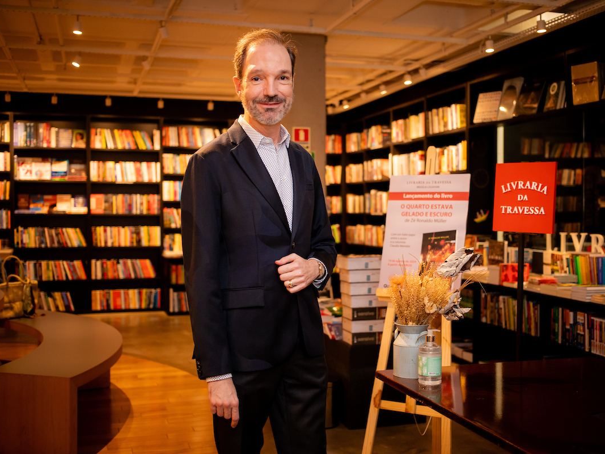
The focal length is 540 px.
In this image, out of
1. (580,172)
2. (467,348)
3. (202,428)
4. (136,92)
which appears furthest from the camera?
(136,92)

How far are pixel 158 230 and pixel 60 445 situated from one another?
16.8 ft

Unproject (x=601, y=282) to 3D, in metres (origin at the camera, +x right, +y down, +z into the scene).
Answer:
(2.07, 0.38, 3.67)

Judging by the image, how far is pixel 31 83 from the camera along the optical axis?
6798 millimetres

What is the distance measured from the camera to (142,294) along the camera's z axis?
300 inches

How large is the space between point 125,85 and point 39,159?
1700 millimetres

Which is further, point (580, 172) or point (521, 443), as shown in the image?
point (580, 172)

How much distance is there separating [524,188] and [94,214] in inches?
248

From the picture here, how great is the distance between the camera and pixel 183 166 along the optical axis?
7.67 m

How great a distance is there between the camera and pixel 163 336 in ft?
19.7

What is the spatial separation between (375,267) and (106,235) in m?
5.41

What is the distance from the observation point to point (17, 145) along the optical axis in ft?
23.8

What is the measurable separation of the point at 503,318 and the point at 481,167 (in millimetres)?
1521

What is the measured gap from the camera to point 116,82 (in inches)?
267

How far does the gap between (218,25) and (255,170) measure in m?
3.68

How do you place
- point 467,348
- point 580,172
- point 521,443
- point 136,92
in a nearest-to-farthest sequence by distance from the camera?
1. point 521,443
2. point 580,172
3. point 467,348
4. point 136,92

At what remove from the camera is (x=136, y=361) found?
16.4 ft

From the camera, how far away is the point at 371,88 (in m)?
6.95

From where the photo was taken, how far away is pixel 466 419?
50.0 inches

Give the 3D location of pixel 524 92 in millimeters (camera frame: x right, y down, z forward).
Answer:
(1909, -1155, 4579)

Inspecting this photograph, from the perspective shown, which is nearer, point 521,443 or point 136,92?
point 521,443

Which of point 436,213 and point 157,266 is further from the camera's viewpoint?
point 157,266

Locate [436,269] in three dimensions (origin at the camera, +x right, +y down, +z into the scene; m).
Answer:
(0.45, 0.14, 1.77)
